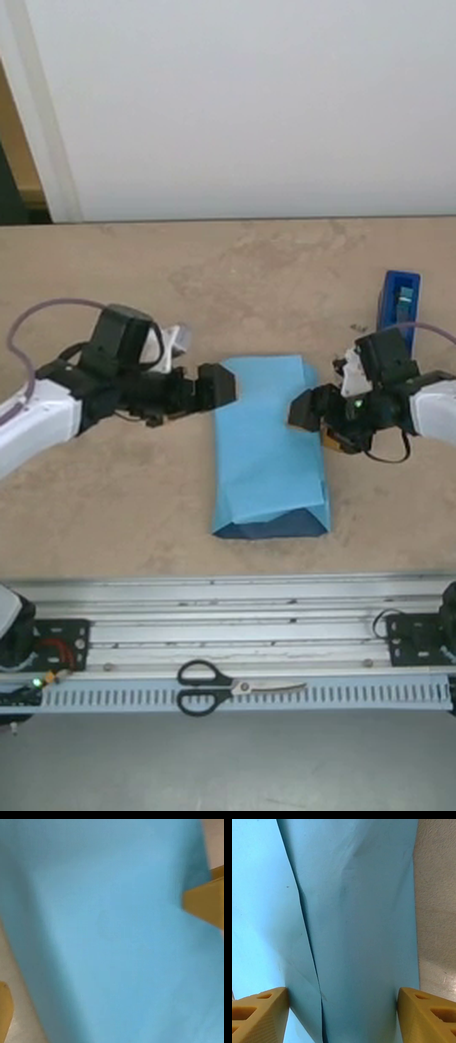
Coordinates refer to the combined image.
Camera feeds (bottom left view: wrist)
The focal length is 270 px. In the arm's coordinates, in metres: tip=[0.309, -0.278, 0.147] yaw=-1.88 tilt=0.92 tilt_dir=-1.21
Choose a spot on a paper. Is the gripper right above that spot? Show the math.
Paper: at (95, 900)
Spot straight below the gripper: (52, 962)
Error right in the image ≈ 0.020 m
Error up in the image ≈ 0.033 m
Image right, in the arm's axes = (cos(yaw), sin(yaw)) = (cos(-1.88), sin(-1.88)) = (-0.304, -0.953)
Image up, in the arm's axes = (-sin(yaw), cos(yaw)) = (0.953, -0.304)
Move = error right × image right + error up × image up = 0.020 × (-0.304, -0.953) + 0.033 × (0.953, -0.304) = (0.025, -0.029) m
Target = tip + move = (0.309, -0.278) + (0.025, -0.029) = (0.334, -0.307) m
Length of the move = √(0.025² + (-0.029)²) = 0.038 m
Lined up (within 0.02 m)? 0.038 ≥ 0.02, so no
